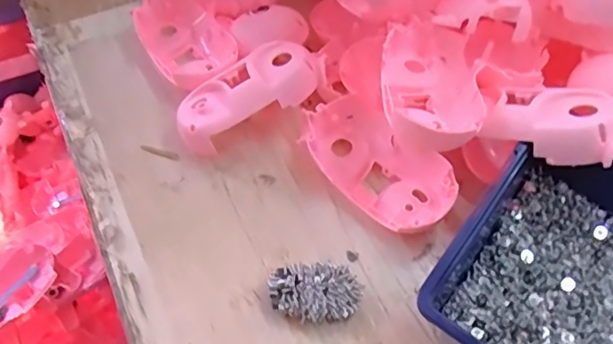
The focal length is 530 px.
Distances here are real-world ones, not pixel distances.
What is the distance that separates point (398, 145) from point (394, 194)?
37 millimetres

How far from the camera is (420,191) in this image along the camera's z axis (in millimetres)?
370

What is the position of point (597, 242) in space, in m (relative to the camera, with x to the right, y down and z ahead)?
(0.188, 0.046, 0.342)

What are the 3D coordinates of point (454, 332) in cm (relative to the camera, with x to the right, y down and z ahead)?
(7.9, 8.6, 28.3)

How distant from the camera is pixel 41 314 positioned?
0.678m

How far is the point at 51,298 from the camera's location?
668mm

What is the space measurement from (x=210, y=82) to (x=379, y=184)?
0.145 meters

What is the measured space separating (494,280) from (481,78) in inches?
5.34

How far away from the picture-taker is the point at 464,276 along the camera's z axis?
33.0cm

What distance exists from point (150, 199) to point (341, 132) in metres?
0.148

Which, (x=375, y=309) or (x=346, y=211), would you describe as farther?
(x=346, y=211)

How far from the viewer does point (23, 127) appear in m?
0.947

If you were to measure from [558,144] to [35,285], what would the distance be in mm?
613

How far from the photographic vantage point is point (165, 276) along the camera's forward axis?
1.150 ft

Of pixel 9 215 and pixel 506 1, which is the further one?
pixel 9 215

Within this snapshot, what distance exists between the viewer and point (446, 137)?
0.313 metres

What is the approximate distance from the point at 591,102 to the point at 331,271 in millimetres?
191

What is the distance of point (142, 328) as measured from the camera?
33.3cm

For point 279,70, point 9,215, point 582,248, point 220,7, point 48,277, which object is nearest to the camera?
point 582,248

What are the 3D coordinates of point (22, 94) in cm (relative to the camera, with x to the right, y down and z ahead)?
(-54.7, -15.0, 102.0)

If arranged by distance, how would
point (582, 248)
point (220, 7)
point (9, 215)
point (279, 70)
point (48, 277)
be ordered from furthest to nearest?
point (9, 215) > point (48, 277) > point (220, 7) > point (279, 70) > point (582, 248)

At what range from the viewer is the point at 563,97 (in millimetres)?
329

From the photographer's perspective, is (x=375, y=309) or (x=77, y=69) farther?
(x=77, y=69)
